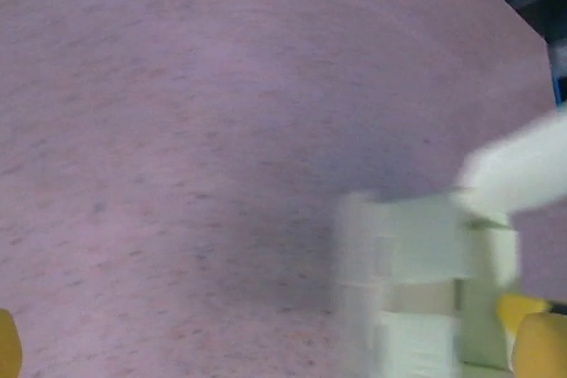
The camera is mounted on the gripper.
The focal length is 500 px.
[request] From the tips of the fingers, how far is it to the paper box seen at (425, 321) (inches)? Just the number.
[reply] 7
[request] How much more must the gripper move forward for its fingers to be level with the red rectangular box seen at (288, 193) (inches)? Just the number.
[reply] red rectangular box not found
